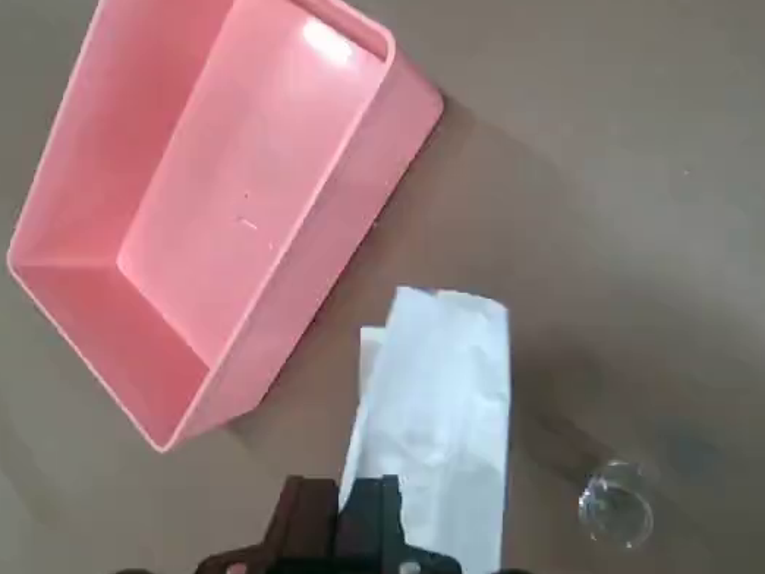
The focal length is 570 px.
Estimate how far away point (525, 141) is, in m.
0.375
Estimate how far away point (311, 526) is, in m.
0.121
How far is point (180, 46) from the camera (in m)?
0.465
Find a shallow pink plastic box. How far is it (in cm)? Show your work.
Position in the image: (242, 123)
Edges: (62, 107), (334, 279)
Size in pixels = √((334 - 62)² + (279 - 107)²) = 322 px
Physical size ≈ 25.0 cm
Distance = focal length · physical size / size in pixels = 570 · 25.0 / 322 = 44.3 cm
